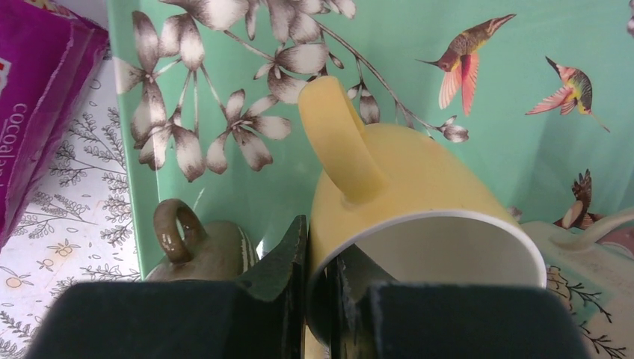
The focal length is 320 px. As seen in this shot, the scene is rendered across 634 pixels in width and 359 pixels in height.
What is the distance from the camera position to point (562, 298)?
0.636ft

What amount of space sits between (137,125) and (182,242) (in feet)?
0.288

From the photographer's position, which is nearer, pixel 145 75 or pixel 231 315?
pixel 231 315

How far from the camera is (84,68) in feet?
0.529

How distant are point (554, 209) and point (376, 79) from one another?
184mm

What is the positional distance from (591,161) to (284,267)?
0.277 meters

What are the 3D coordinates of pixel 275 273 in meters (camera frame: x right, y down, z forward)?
(-0.011, 0.023, 0.082)

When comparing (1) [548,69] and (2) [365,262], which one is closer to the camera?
(2) [365,262]

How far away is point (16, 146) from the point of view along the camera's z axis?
14.4 centimetres

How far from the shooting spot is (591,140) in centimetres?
24.3

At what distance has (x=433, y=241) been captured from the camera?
152 mm

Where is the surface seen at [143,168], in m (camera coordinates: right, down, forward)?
(-0.110, -0.009, 0.201)

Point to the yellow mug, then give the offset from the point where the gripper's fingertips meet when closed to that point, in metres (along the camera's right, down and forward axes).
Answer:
[419, 179], offset (0.033, -0.019, -0.046)

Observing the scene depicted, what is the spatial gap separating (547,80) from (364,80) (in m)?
0.132

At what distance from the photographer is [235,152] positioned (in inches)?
8.22

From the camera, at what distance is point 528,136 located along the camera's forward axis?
0.770ft

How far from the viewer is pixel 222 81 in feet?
0.639

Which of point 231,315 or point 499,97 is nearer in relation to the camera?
point 231,315
